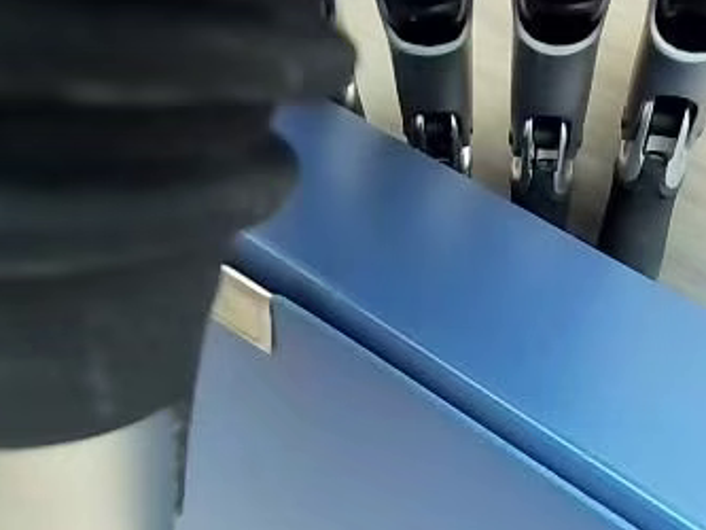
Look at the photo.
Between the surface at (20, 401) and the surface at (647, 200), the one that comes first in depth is the surface at (20, 401).
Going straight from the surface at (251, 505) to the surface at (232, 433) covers 24 mm.
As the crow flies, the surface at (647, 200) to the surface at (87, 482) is 111 mm.
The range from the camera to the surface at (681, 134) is 122 mm.
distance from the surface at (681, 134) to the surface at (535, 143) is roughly 27 mm
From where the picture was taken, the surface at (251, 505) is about 153 mm away.
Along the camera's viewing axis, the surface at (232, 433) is 140 mm out.
